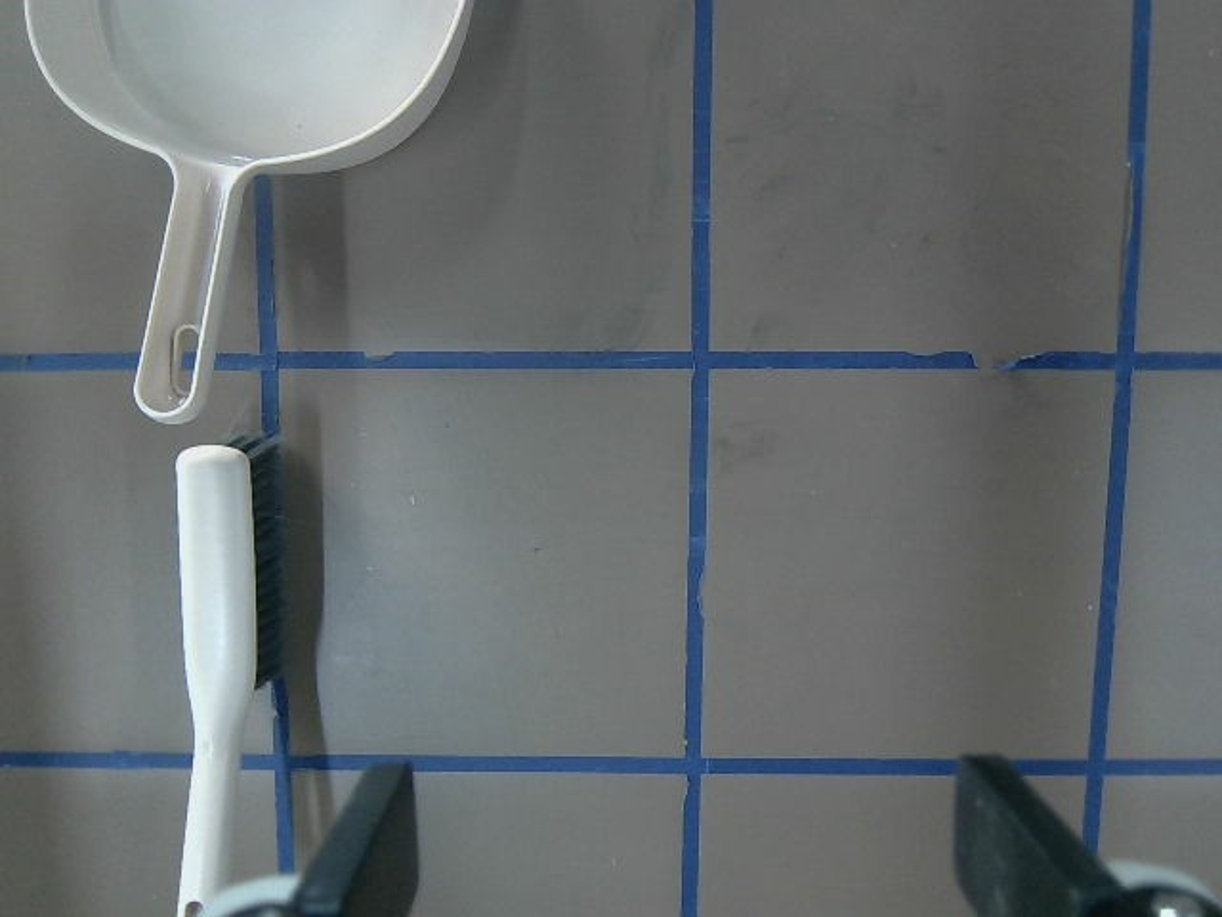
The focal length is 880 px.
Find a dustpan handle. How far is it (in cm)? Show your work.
Pixel: (193, 272)
Endpoints: (166, 423), (211, 167)
Size in the image = √((211 - 166)² + (423 - 167)²) = 260 px
Real size ≈ 13.0 cm
Distance from the camera = focal length · real size / size in the image = 880 · 13.0 / 260 = 44.0 cm
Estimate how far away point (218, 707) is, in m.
0.465
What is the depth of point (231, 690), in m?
0.466
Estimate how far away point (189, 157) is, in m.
0.448
